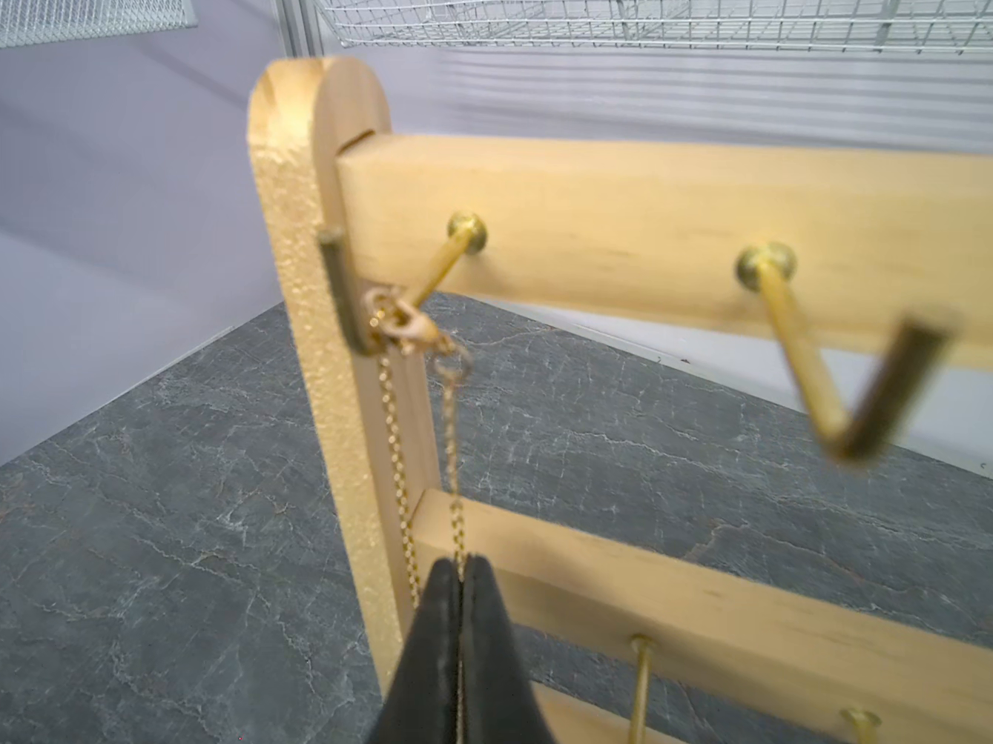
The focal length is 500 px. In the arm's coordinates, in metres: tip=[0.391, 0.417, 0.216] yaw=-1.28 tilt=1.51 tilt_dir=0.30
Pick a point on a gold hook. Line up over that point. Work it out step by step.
Gold hook: pixel (640, 642)
Where the gripper would land: (456, 591)
Gap right in the picture: about 0.039 m
Gap up in the picture: about 0.004 m
Picture right, in the arm's axes = (cos(yaw), sin(yaw)) = (cos(-1.28), sin(-1.28)) = (0.287, -0.958)
Picture up, in the arm's axes = (-sin(yaw), cos(yaw)) = (0.958, 0.287)
Move = gap right * picture right + gap up * picture up = 0.039 * (0.287, -0.958) + 0.004 * (0.958, 0.287) = (0.015, -0.036) m
Target = tip + move = (0.391, 0.417) + (0.015, -0.036) = (0.406, 0.381) m
Length of the move = sqrt(0.015^2 + (-0.036)^2) = 0.039 m
Lined up before moving (within 0.02 m)? 0.039 >= 0.02, so no
